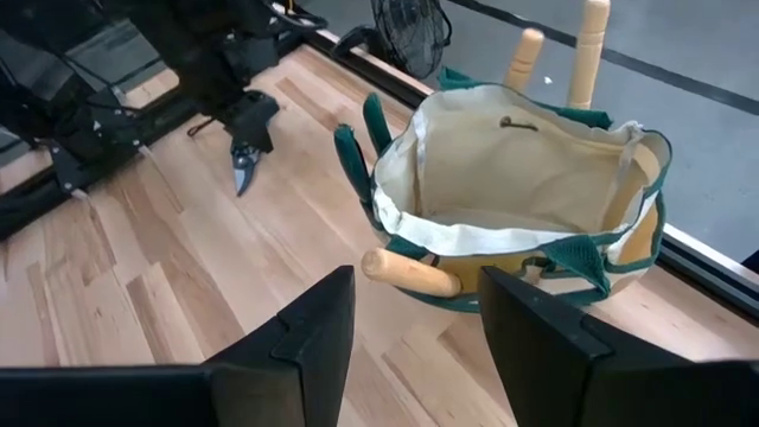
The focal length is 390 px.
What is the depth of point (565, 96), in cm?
162.1
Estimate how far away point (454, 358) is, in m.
0.328
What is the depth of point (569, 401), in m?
0.064
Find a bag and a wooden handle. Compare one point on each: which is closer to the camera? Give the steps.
Bag: pixel (515, 189), depth ≈ 35.3 cm
Wooden handle: pixel (388, 267), depth ≈ 18.9 cm
Comparison: 18.9 < 35.3
Answer: wooden handle
